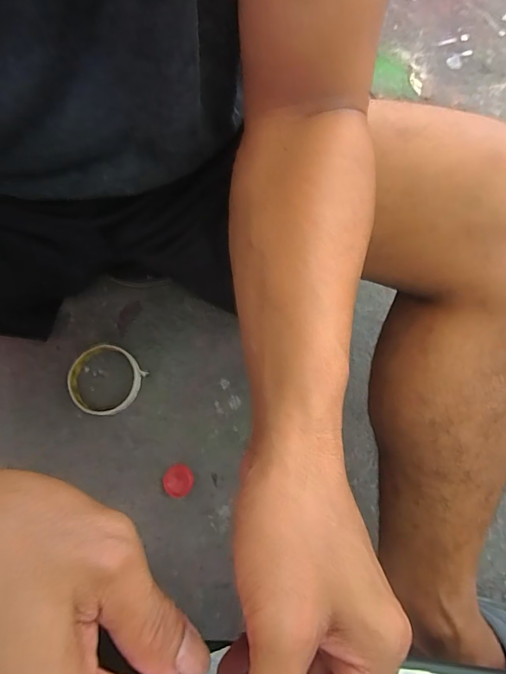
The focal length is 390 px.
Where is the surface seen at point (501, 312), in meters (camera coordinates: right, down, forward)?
(0.172, -0.017, 0.272)

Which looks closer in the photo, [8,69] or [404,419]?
[8,69]

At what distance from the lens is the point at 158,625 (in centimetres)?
14.7

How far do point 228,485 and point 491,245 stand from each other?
35.5 cm

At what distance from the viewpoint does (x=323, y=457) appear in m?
0.172

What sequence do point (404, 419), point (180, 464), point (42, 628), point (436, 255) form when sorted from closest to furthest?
point (42, 628)
point (436, 255)
point (404, 419)
point (180, 464)

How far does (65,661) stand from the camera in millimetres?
119

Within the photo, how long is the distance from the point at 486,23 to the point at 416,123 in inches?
22.44

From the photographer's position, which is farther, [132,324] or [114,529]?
[132,324]

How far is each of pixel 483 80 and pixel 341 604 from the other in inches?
29.71

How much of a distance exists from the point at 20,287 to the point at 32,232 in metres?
0.062

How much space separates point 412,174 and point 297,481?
22.0 cm

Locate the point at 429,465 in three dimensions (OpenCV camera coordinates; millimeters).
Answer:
(138, 101, 308)

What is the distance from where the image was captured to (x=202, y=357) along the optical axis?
499 mm

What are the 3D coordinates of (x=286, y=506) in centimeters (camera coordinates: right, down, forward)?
(1.3, 6.7, 15.6)

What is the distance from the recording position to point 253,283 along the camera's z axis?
0.224 m

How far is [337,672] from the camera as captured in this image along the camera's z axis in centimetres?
15.5

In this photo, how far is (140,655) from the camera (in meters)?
0.142

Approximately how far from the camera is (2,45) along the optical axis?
20.2 cm

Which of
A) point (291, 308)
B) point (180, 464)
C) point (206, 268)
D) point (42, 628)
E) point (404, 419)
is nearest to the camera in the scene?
point (42, 628)

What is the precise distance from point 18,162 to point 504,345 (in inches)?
14.49

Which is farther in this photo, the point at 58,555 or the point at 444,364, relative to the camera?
the point at 444,364

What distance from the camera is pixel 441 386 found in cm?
29.6
